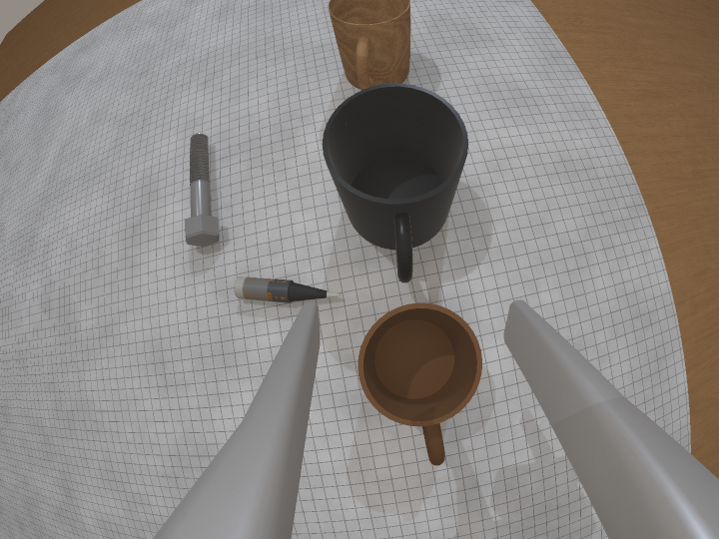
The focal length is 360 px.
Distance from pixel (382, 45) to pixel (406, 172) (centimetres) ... 11.6 cm
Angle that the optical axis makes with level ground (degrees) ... 76 deg
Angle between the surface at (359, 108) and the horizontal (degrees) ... 90 deg
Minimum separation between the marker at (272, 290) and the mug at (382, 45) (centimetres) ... 17.7 cm
